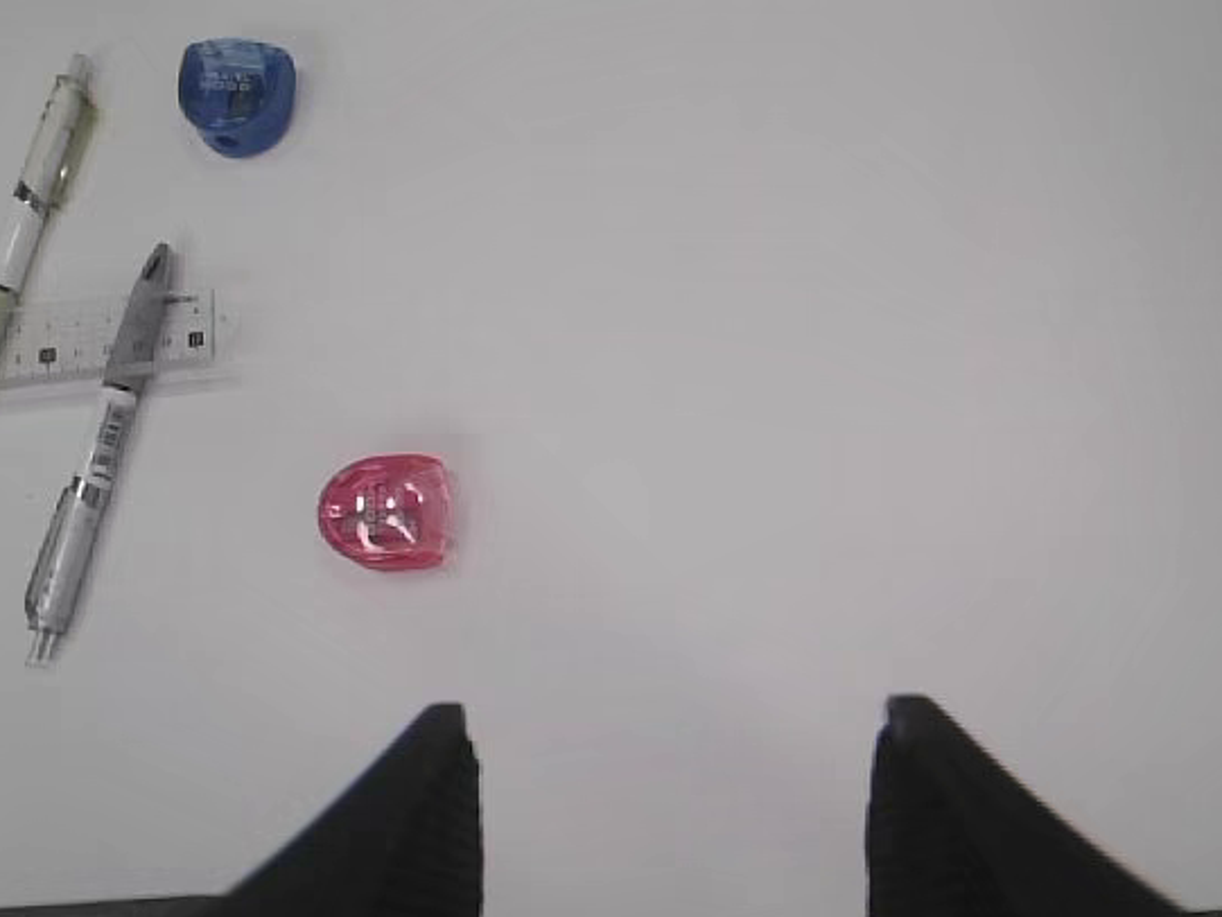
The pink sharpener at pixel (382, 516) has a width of 4 cm.
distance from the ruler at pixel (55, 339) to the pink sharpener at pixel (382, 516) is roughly 13 cm
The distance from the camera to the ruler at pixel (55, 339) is 38 cm.
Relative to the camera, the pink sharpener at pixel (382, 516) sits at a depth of 36 cm.
